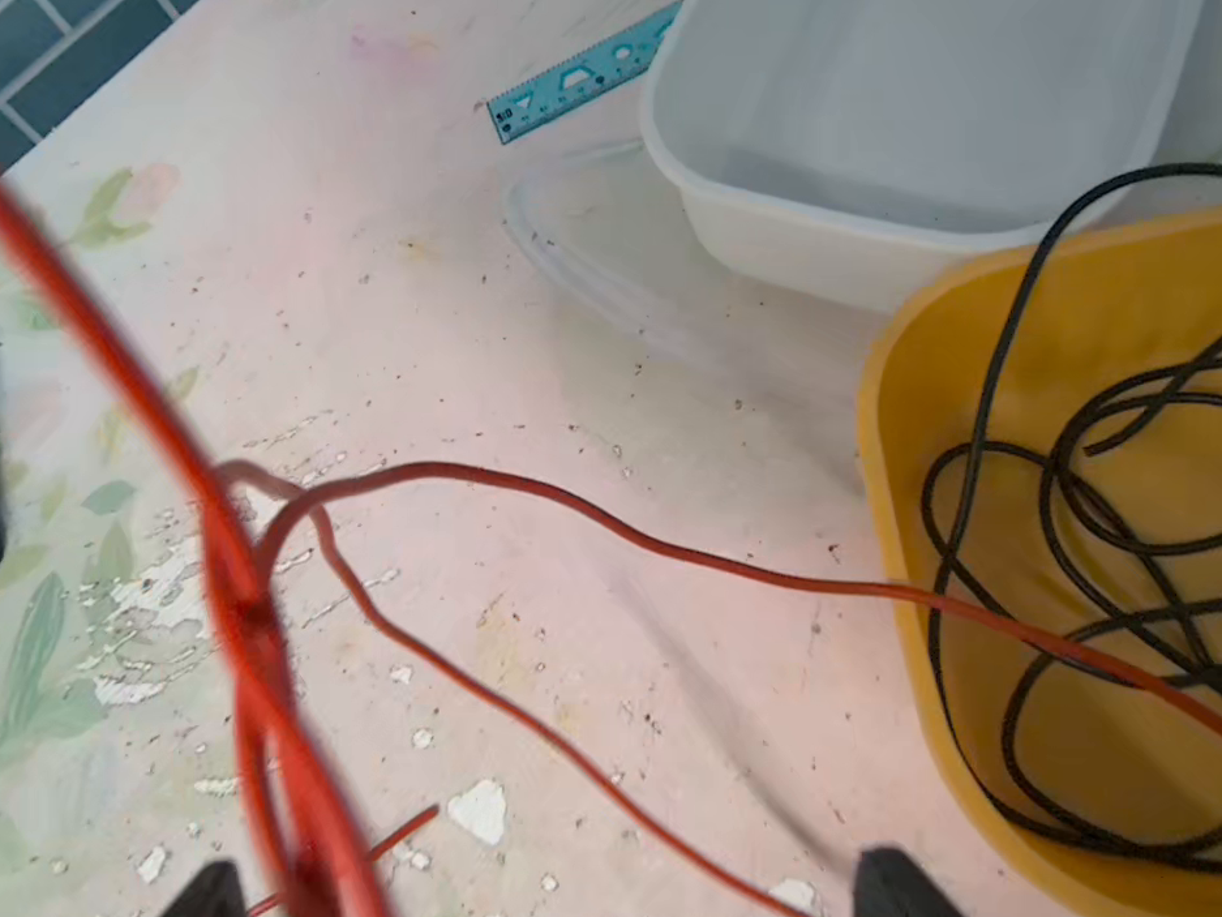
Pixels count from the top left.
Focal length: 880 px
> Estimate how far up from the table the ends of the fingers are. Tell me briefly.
The tool tip's height over the table is 19.7 centimetres.
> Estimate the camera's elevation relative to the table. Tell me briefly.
The camera is 29.9 centimetres above the table.
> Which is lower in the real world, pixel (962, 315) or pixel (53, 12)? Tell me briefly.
The one that's lower is pixel (53, 12).
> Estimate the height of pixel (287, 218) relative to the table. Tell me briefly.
Measured up from the table, pixel (287, 218) is at 0.0 centimetres.
